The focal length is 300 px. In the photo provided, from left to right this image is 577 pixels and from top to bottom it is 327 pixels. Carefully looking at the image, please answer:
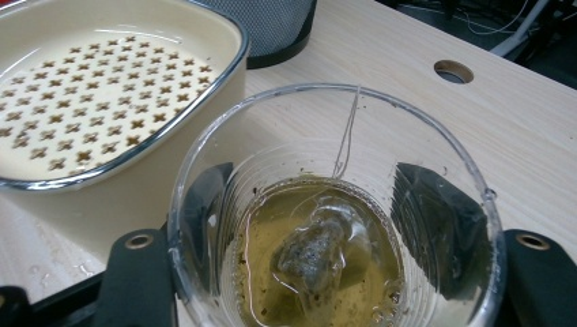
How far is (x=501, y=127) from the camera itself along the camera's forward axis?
313 mm

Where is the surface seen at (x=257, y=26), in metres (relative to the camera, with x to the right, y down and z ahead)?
(-0.032, -0.146, 0.315)

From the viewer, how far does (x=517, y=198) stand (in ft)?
0.852

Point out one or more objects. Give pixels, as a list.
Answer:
- soaked teabag (313, 254)
- clear plastic cup (336, 205)

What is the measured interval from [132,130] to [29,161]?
45mm

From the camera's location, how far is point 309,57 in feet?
1.215

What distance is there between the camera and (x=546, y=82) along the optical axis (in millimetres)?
366

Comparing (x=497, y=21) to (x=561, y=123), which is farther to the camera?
(x=497, y=21)

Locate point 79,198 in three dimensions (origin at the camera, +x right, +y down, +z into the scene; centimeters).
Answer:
(-7.7, 1.3, 10.8)

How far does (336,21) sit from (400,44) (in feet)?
0.321

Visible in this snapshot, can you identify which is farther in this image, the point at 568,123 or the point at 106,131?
the point at 568,123

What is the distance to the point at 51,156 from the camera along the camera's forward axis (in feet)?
0.447

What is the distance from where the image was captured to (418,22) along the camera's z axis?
439 millimetres

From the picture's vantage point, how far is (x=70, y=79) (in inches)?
6.66

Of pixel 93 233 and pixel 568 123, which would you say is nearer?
pixel 93 233

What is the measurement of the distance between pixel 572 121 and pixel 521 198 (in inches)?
5.74

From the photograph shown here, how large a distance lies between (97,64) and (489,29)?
209.5 cm

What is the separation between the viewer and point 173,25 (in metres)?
0.191
